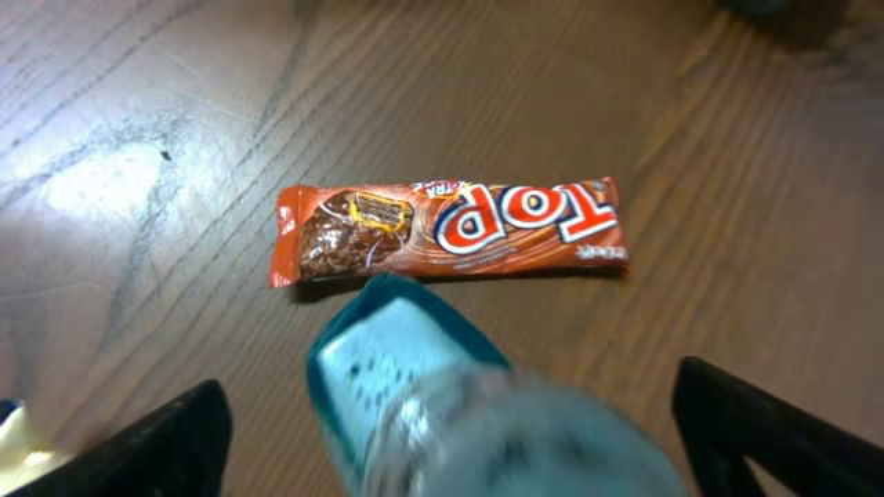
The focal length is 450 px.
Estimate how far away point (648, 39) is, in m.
0.270
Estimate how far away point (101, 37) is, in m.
0.215
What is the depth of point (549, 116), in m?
0.248
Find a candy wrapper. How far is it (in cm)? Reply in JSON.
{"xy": [439, 228], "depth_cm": 20.7}
